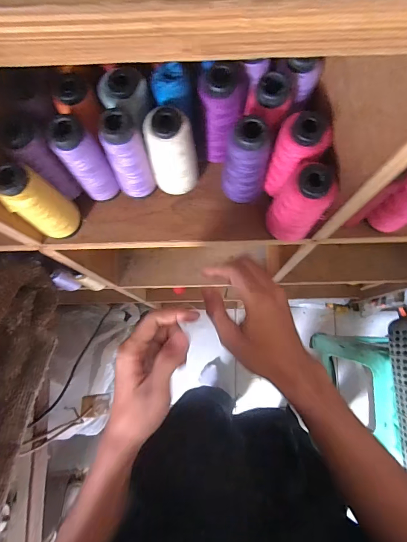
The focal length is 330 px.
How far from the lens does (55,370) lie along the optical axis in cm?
100.7

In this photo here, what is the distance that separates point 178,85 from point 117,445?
33.5 cm

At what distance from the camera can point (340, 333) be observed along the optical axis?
1.296m

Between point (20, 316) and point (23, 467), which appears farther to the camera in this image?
point (23, 467)

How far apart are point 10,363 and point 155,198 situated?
306mm

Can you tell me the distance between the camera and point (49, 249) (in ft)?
1.366

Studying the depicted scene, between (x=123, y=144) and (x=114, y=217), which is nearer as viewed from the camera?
(x=123, y=144)

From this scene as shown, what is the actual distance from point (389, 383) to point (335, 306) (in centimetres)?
51.8

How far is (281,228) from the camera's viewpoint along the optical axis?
1.178ft

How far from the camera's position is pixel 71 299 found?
1.054 meters

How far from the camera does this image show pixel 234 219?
15.53 inches

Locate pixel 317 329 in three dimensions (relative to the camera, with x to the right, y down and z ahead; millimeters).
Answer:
(486, 251, 1404)

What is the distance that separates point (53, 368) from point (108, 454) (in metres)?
0.816

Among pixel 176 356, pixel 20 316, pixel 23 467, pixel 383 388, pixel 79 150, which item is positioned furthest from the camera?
pixel 383 388

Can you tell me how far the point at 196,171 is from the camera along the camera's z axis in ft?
1.263

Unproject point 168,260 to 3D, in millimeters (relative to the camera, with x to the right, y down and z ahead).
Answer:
(-76, -22, 717)

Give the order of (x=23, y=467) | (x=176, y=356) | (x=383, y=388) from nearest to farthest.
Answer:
(x=176, y=356) → (x=23, y=467) → (x=383, y=388)

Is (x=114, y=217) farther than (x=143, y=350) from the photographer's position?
Yes

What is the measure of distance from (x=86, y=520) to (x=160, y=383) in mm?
138

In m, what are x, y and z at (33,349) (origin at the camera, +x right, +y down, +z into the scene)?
(-0.258, 0.119, 0.496)

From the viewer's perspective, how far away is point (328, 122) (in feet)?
1.000

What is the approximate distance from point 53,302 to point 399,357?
750 millimetres

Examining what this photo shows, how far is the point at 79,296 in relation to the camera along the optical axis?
42.25 inches
